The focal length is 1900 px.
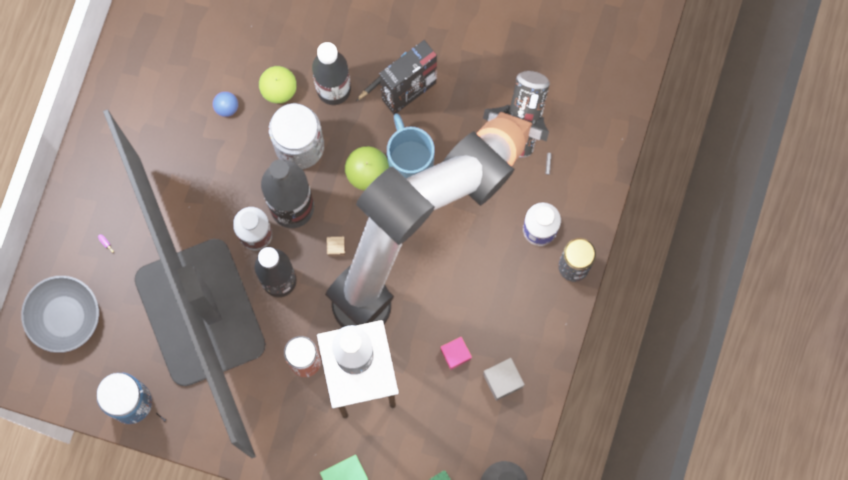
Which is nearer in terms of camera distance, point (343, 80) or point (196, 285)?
point (196, 285)

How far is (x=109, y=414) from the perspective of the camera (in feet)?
10.085

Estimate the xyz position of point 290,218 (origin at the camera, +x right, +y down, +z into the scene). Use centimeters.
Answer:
(-22.3, -3.6, 316.0)

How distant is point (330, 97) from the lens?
127.32 inches

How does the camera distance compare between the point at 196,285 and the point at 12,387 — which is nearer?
the point at 196,285

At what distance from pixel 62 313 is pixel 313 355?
0.462m

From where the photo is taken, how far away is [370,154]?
126.16 inches

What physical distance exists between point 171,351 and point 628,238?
1343 millimetres

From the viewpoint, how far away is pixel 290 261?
3.102m

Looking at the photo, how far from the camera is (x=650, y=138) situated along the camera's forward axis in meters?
4.237

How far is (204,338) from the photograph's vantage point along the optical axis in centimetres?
298.7

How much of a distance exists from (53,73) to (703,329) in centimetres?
114.9

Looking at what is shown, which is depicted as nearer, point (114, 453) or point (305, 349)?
point (305, 349)

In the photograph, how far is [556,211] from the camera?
316.4cm

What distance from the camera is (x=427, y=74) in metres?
3.189

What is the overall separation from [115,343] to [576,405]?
126.8 centimetres

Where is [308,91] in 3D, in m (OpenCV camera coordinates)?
(-0.201, -0.258, 3.291)

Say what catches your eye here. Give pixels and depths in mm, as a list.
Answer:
- bowl (59, 314): 3217 mm
- bottle (331, 75): 3129 mm
